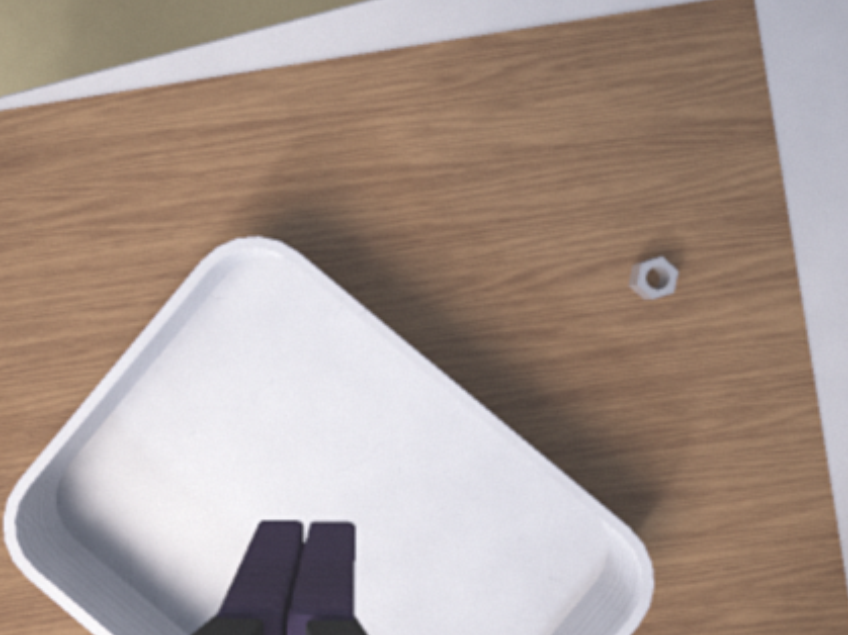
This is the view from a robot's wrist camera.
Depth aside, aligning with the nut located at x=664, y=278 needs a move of 0.144 m to the right and 0.060 m up.
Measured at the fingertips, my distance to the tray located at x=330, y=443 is 0.145 m.
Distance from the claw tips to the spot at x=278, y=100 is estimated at 0.207 m.
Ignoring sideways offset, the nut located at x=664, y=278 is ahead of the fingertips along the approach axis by 0.144 m.
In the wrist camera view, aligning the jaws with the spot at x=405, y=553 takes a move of 0.031 m to the right and 0.061 m down.
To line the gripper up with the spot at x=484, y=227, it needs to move 0.066 m to the right.
